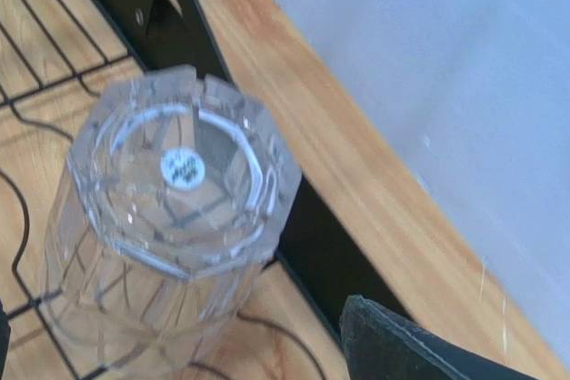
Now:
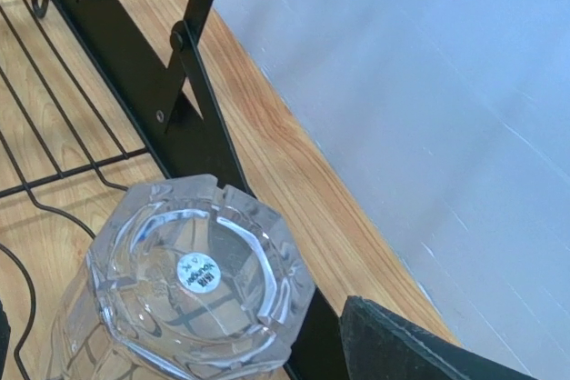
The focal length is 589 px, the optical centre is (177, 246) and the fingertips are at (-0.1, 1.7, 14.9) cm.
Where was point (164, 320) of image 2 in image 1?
[152, 217]
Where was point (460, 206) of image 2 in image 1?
[455, 93]
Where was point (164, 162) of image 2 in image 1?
[147, 65]
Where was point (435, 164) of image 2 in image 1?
[428, 49]
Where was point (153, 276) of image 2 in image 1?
[136, 175]
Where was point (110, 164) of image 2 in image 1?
[93, 72]
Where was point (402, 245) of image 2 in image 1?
[397, 138]
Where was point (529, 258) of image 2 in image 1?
[526, 142]
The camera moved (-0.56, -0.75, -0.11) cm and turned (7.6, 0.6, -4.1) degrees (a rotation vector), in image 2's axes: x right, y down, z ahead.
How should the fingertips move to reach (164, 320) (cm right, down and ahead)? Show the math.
Same point in image 1: (152, 217)
Lens distortion: small
Corrected for the turn = (152, 217) rotated by (-7.6, -0.6, 4.1) degrees = (145, 293)
Disparity in y = 293 - 320 = -27 px
Pixels from centre = 293 - 246 = 47 px
Depth = (focal length * move down - pixels from centre * move ahead) / disparity = (589 * (-0.75) - 47 * (-0.11)) / (-27) = (-441.75 - (-5.17)) / (-27) = -436.58 / (-27) = 16.2 cm
Right of the camera = (x - centre x) * depth / focal length = (164 - 177) * 16.2 / 589 = -0.4 cm
Down from the camera = (y - centre y) * depth / focal length = (320 - 246) * 16.2 / 589 = 2.0 cm
From the fingertips = (right, down, depth) - fingertips = (-0.4, 2.0, 16.2) - (-0.1, 1.7, 14.9) = (-0.3, 0.3, 1.3) cm
Between the fingers? maybe
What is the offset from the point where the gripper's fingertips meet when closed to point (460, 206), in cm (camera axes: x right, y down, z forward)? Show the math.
Same point in image 1: (455, 93)
Lens distortion: small, but there's too little parallax to triangulate reliably
Estimated depth: about 29.0 cm
Right of the camera: about 14.1 cm
Down from the camera: about -1.9 cm
From the fingertips = (right, down, depth) - fingertips = (14.1, -1.9, 29.0) - (-0.1, 1.7, 14.9) = (14.2, -3.6, 14.1) cm
Between the fingers? no
